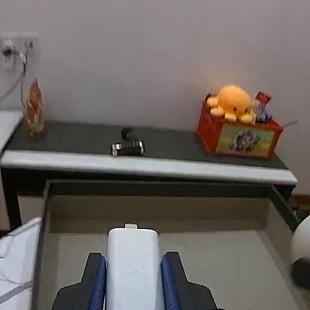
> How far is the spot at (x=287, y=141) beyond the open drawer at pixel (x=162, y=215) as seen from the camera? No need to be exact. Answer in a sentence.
The camera's distance to the spot at (x=287, y=141) is greater than its distance to the open drawer at pixel (x=162, y=215) by 1.2 meters.
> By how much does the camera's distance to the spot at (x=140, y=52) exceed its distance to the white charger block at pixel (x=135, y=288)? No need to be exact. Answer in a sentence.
Compared with the white charger block at pixel (x=135, y=288), the spot at (x=140, y=52) is farther from the lens by 1.1 meters.
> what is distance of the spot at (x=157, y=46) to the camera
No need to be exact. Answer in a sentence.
From the viewpoint of this photo, the spot at (x=157, y=46) is 1.2 meters away.
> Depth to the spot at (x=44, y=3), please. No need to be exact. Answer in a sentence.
Seen from the camera, the spot at (x=44, y=3) lies at a depth of 1.0 meters.
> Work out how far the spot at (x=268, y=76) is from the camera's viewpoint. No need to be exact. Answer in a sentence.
The camera is separated from the spot at (x=268, y=76) by 1.3 meters.
